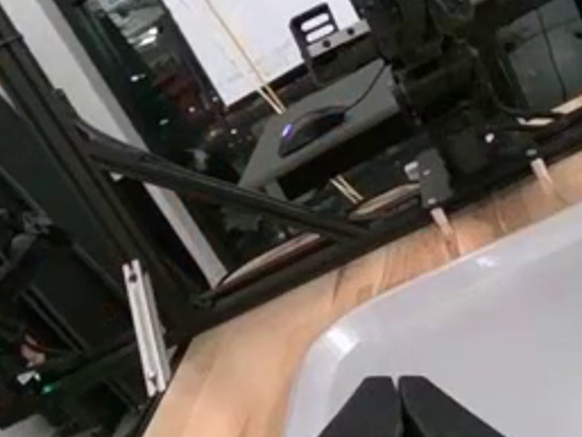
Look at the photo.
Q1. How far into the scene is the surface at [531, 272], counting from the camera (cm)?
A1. 53.3 cm

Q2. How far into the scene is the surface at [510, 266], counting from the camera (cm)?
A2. 55.2 cm

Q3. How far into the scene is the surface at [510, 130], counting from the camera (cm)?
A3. 74.6 cm

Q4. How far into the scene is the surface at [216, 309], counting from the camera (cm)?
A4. 82.2 cm

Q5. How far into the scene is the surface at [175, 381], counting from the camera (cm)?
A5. 73.3 cm

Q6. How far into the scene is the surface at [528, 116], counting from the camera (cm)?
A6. 77.2 cm

